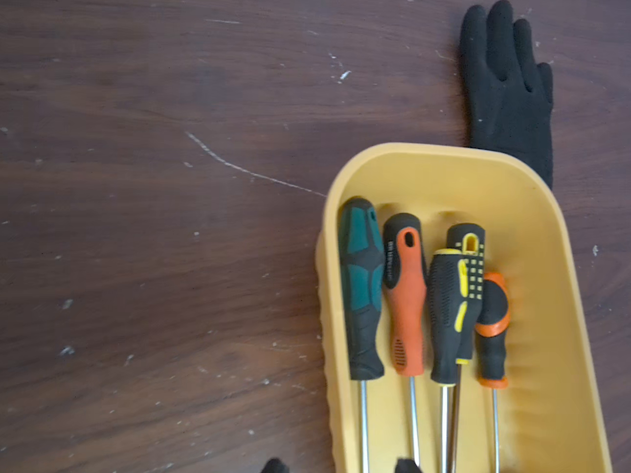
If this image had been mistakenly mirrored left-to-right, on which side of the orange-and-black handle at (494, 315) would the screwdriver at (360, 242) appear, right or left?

right

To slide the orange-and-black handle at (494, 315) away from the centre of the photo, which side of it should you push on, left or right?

left

